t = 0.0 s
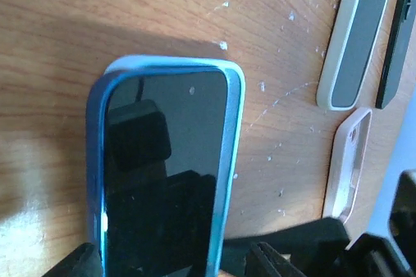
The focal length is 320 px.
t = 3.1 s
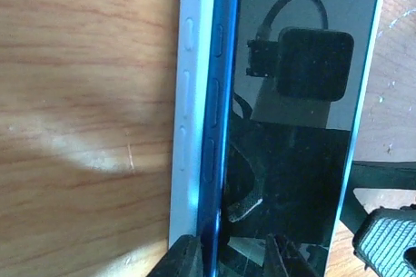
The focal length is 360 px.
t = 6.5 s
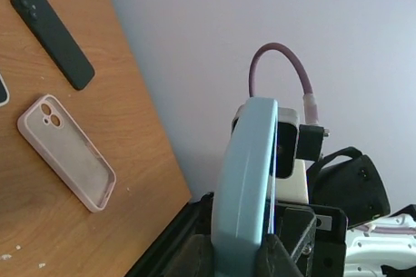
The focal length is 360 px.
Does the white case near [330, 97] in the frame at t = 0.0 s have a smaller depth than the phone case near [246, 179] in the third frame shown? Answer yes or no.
no
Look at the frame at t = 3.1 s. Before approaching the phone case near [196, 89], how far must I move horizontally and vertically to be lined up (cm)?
left by 0.9 cm, then up by 4.4 cm
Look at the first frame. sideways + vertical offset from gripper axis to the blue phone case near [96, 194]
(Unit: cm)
left by 2.8 cm, then up by 0.8 cm
